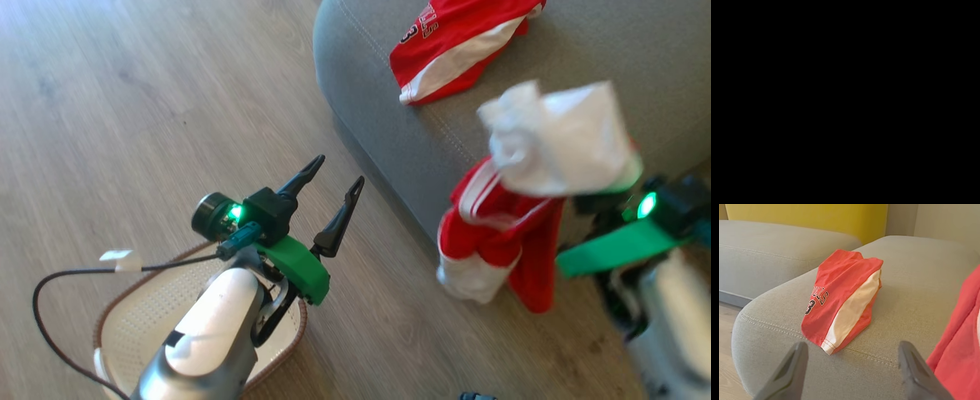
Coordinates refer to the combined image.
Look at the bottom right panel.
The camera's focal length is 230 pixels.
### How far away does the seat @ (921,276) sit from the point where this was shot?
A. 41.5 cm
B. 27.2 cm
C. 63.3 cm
C.

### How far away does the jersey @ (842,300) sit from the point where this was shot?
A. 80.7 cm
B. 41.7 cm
B.

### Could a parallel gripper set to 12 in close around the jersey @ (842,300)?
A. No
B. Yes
B.

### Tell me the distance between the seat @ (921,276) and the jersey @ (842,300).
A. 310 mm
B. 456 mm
A.

